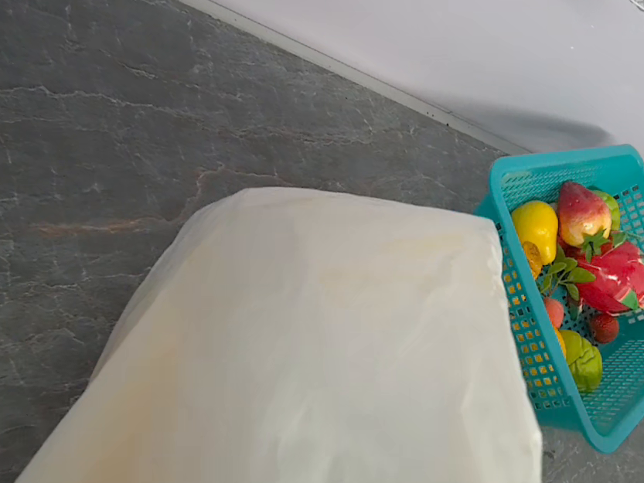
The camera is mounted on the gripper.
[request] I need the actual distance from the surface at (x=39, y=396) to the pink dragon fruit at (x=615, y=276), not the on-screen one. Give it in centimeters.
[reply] 51.8cm
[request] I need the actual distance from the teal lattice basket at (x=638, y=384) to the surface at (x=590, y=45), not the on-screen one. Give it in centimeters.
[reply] 35.1cm
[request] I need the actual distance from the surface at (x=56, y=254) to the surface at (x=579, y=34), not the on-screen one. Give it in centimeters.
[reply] 49.3cm
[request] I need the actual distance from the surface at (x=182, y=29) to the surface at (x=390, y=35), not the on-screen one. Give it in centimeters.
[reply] 18.4cm
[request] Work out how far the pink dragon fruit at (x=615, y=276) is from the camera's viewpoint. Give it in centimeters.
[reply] 53.4cm
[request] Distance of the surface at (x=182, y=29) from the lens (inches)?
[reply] 18.3in
